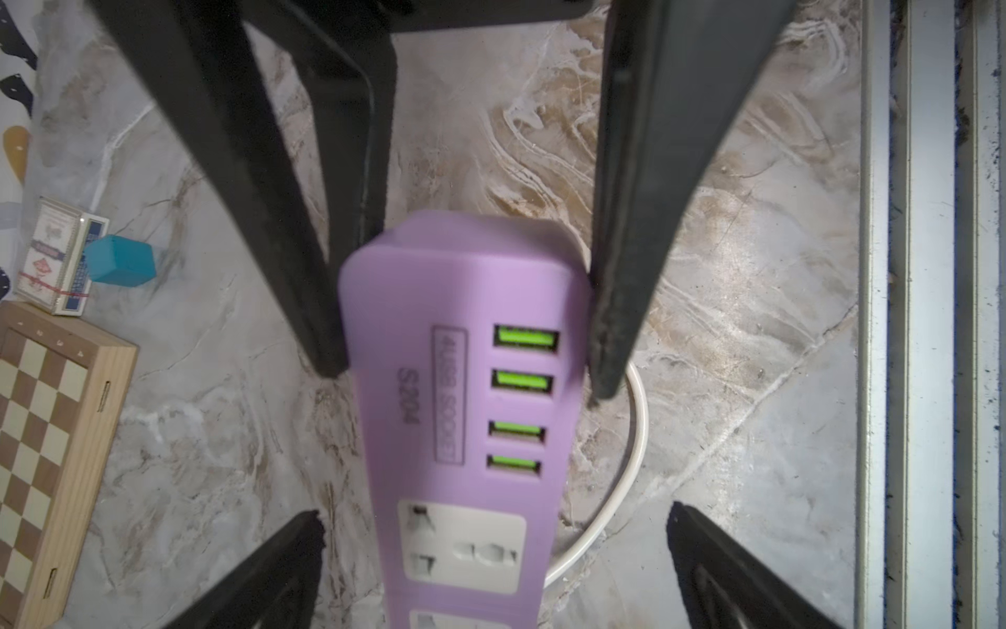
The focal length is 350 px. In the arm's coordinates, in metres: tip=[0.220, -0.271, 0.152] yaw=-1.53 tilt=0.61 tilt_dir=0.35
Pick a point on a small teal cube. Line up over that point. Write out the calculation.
Small teal cube: at (117, 258)
Spot straight below the gripper: (497, 527)
Error right in the picture ~ -0.336 m
Error up in the picture ~ 0.123 m
Picture right, in the arm's axes = (cos(yaw), sin(yaw)) = (cos(-1.53), sin(-1.53)) = (0.041, -0.999)
Picture up, in the arm's axes = (-sin(yaw), cos(yaw)) = (0.999, 0.041)
Move = error right * picture right + error up * picture up = -0.336 * (0.041, -0.999) + 0.123 * (0.999, 0.041) = (0.109, 0.341) m
Goal = tip + move = (0.220, -0.271) + (0.109, 0.341) = (0.329, 0.070) m
Distance to move = sqrt(0.109**2 + 0.341**2) = 0.358 m
Lined up to begin with (within 0.02 m)? 0.358 >= 0.02, so no
